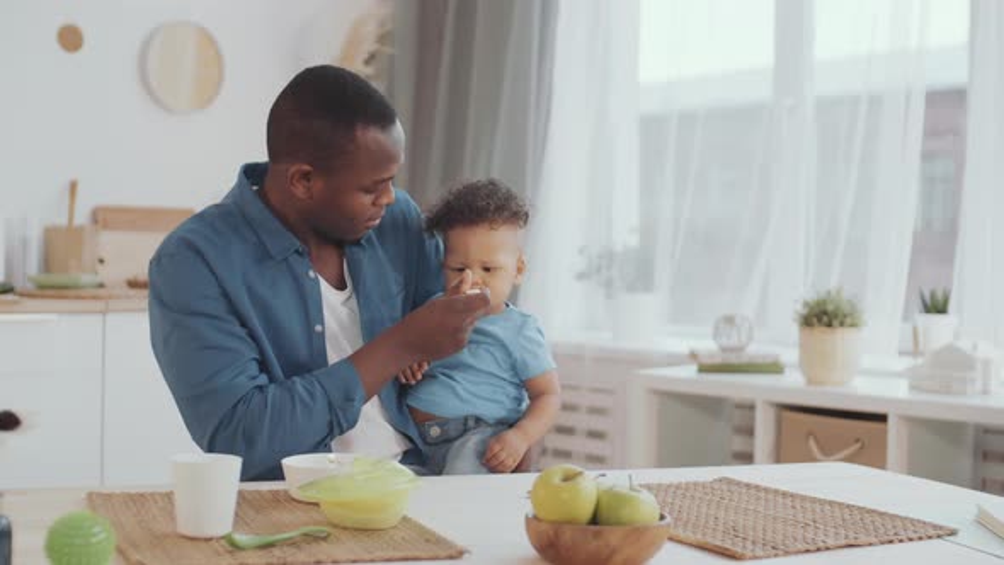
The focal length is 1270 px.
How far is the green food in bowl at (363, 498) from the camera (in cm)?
139.9
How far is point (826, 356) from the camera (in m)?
2.893
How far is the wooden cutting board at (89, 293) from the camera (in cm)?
352.0
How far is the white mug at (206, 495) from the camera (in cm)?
133.2
